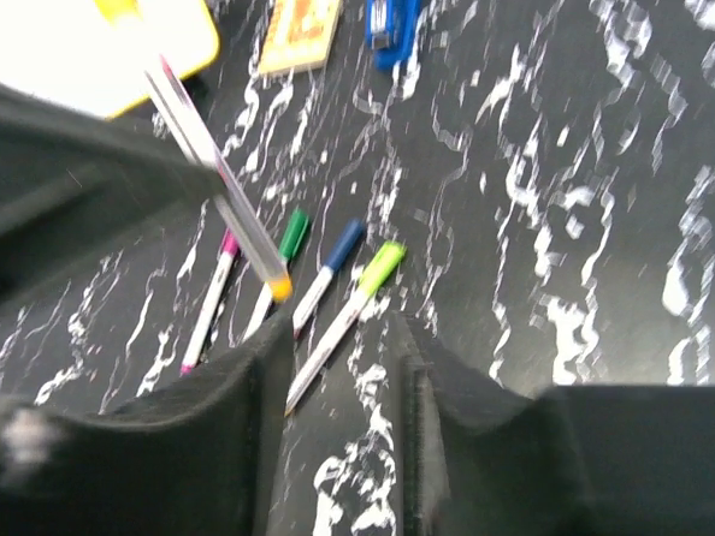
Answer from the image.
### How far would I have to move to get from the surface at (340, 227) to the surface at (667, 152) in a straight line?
I'd say 0.221 m.

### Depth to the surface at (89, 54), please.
0.535 m.

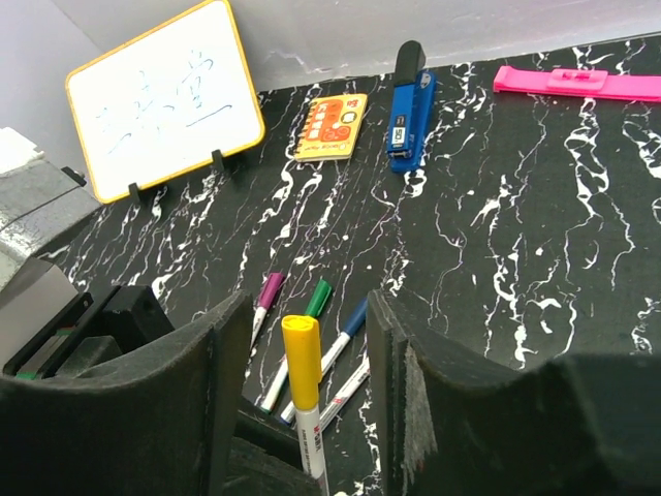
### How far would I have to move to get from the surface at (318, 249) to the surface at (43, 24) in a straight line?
I'd say 0.595 m.

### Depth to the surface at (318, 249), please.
0.446 m.

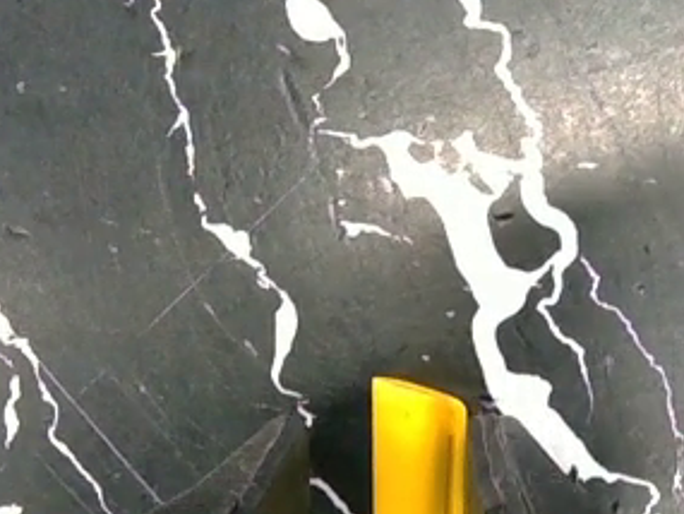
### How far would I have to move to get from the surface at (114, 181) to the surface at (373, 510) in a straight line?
I'd say 0.069 m.

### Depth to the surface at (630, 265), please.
0.145 m.

